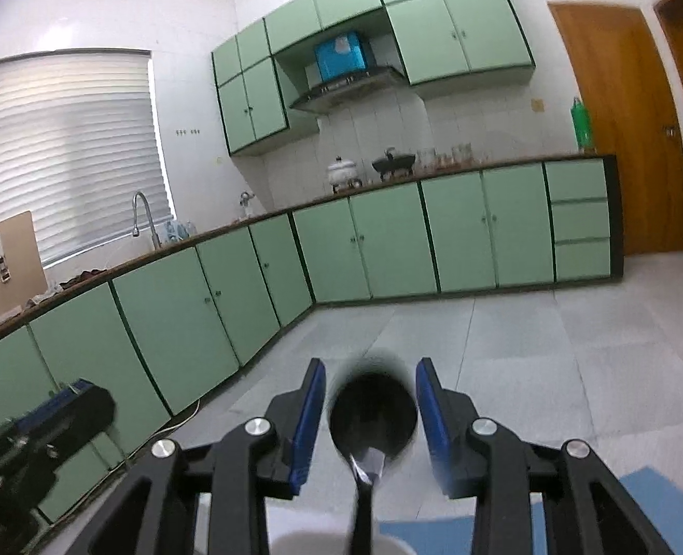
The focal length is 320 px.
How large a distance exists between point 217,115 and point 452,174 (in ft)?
6.366

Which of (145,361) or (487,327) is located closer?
(145,361)

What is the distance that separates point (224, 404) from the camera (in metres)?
1.373

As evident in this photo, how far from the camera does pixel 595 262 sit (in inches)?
54.25

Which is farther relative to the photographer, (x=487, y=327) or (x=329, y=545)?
(x=487, y=327)

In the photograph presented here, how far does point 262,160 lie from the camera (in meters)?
2.728

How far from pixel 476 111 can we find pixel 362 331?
5.516 feet

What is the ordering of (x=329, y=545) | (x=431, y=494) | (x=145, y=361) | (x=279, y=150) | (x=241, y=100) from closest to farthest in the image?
(x=329, y=545)
(x=431, y=494)
(x=145, y=361)
(x=241, y=100)
(x=279, y=150)

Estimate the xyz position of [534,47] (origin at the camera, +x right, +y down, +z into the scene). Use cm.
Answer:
(128.3, -163.4, 146.7)

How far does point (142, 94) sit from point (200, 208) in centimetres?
101.4

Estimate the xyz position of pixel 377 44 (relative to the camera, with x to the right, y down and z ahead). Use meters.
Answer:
(0.229, -1.791, 1.948)

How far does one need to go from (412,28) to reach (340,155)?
1.183 m

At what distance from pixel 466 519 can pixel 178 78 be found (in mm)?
2819

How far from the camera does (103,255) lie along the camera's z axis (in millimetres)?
1465

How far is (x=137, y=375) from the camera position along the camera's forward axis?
112.1cm

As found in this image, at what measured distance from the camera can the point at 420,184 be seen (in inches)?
68.02

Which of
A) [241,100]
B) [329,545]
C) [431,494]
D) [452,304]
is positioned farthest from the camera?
[241,100]

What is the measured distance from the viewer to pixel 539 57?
1.486 metres

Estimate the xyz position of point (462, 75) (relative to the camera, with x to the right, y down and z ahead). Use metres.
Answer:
(0.677, -1.196, 1.495)

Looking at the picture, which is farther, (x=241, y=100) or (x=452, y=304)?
(x=241, y=100)

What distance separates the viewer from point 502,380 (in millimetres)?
1028

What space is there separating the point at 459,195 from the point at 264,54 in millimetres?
1794

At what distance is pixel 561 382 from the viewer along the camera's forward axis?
0.887 m
